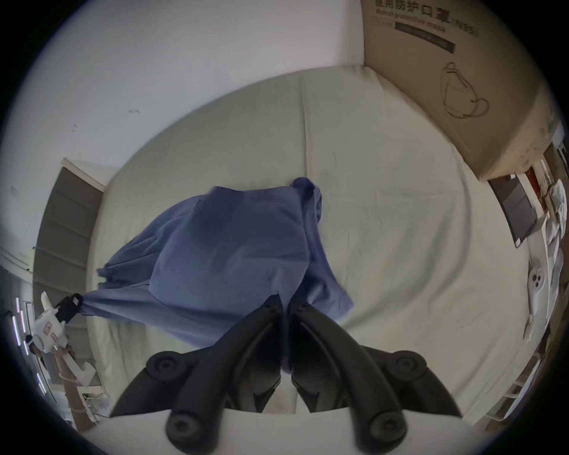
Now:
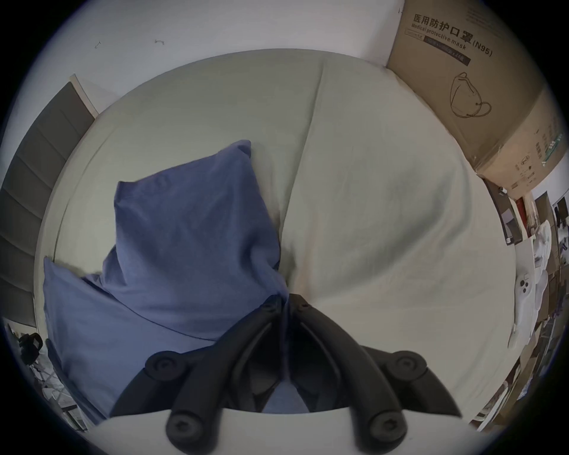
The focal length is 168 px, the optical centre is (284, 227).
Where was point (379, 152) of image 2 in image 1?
[370, 235]
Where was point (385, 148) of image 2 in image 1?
[376, 226]
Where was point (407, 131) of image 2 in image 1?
[401, 182]
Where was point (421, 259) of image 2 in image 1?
[403, 326]
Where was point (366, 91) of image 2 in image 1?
[352, 133]
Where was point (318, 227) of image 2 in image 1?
hidden
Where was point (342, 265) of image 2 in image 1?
hidden
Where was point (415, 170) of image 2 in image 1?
[407, 238]
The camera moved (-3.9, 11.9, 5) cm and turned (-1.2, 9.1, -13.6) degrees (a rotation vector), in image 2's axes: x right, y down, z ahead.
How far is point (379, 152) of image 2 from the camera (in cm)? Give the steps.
In image 1: (370, 235)
Lens distortion: too large to triangulate
Estimated depth ≈ 16.9 cm
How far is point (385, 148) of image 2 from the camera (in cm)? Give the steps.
In image 1: (376, 226)
Lens distortion: too large to triangulate
Estimated depth ≈ 17.2 cm
